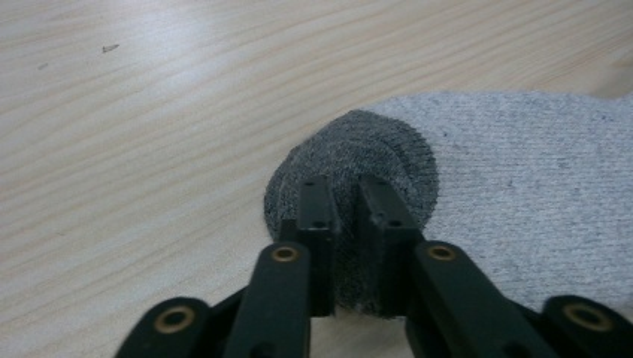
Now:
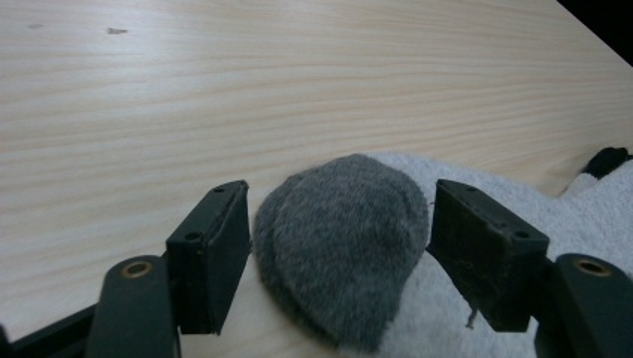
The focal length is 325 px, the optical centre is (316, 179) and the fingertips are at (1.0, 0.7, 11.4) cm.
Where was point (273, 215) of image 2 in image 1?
[276, 196]
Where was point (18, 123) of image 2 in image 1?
[49, 158]
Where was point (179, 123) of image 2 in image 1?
[180, 121]
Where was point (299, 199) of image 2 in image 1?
[294, 176]
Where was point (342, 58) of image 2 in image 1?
[335, 3]
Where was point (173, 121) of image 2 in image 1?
[175, 121]
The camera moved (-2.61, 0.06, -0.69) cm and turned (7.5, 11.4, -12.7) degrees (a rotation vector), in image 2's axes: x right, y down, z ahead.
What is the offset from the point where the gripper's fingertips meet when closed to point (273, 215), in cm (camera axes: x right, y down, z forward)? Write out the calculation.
Match in image 1: (276, 196)
Lens distortion: small
With the camera's turn undone = (276, 196) rotated by (-7.5, -11.4, 12.7) degrees = (199, 223)
Shift in x = 199 − 273 = -74 px
Pixels from centre = 199 − 316 = -117 px
Depth = (focal length × move right − pixels from centre × move ahead) / shift = (325 × (-2.61) − (-117) × (-0.69)) / (-74) = (-848.25 − 80.73) / (-74) = -928.98 / (-74) = 12.6 cm
Right of the camera = (x − centre x) × depth / focal length = (273 − 316) × 12.6 / 325 = -1.7 cm
Down from the camera = (y − centre y) × depth / focal length = (215 − 179) × 12.6 / 325 = 1.4 cm
Offset = (right, down, depth) − fingertips = (-1.7, 1.4, 12.6) − (1.0, 0.7, 11.4) = (-2.7, 0.7, 1.2) cm
Between the fingers? maybe
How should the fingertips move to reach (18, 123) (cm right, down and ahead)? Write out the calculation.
Match in image 1: (49, 158)
Lens distortion: small
With the camera's turn undone = (49, 158) rotated by (-7.5, -11.4, 12.7) degrees = (-67, 122)
Shift in x = -67 − 18 = -85 px
Pixels from centre = -67 − 316 = -383 px
Depth = (focal length × move right − pixels from centre × move ahead) / shift = (325 × (-2.61) − (-383) × (-0.69)) / (-85) = (-848.25 − 264.27) / (-85) = -1112.52 / (-85) = 13.1 cm
Right of the camera = (x − centre x) × depth / focal length = (18 − 316) × 13.1 / 325 = -12.0 cm
Down from the camera = (y − centre y) × depth / focal length = (123 − 179) × 13.1 / 325 = -2.3 cm
Offset = (right, down, depth) − fingertips = (-12.0, -2.3, 13.1) − (1.0, 0.7, 11.4) = (-13.0, -3.0, 1.7) cm
Between the fingers? no
